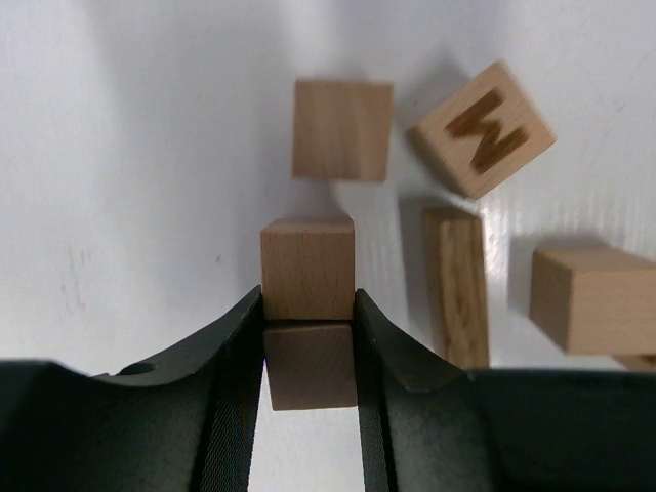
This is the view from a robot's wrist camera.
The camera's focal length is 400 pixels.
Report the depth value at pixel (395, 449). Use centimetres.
It's roughly 6.1 cm from the lens.
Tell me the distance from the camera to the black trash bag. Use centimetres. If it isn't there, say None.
None
